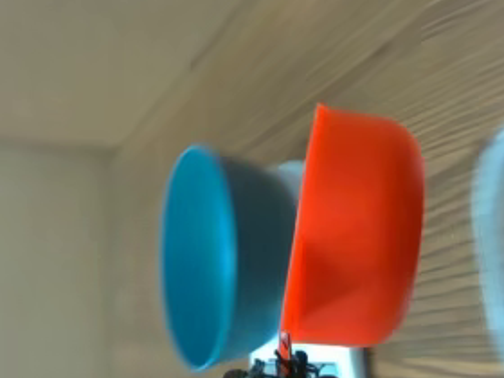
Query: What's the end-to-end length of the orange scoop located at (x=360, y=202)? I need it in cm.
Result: I make the orange scoop located at (x=360, y=202) about 5.5 cm.
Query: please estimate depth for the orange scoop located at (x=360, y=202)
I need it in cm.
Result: Estimated at 13.2 cm.
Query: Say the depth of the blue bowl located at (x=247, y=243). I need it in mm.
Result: 375 mm, roughly.
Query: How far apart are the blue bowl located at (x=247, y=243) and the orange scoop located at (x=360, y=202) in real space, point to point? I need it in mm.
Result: Straight line: 250 mm.
